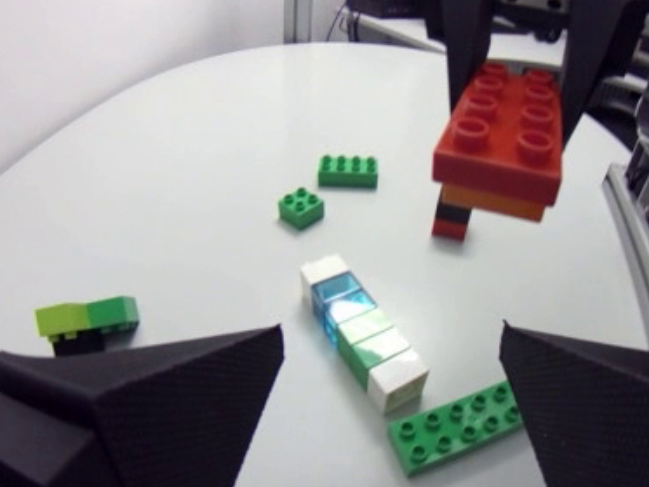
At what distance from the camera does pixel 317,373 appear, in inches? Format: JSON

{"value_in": 10.1}

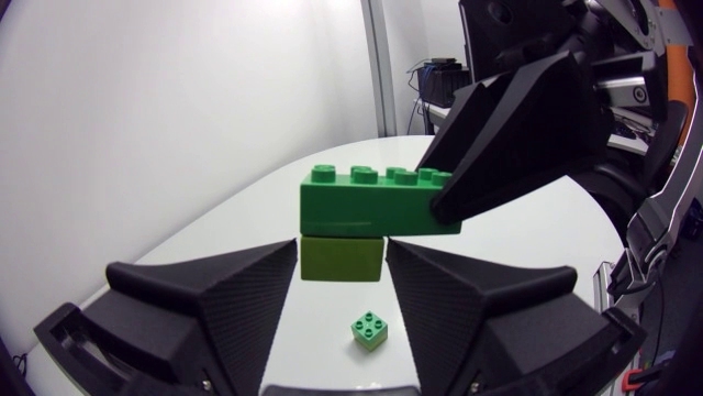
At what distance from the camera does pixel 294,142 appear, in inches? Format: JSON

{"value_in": 34.4}

